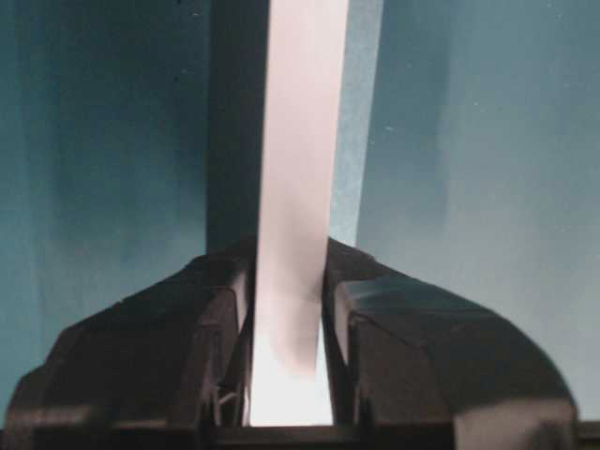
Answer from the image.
the depth at point (260, 310)? Approximately 5.3 inches.
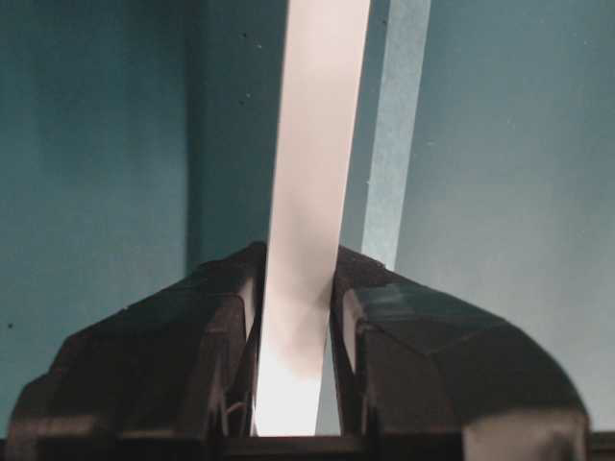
the depth at point (505, 84)? Approximately 7.5 inches.
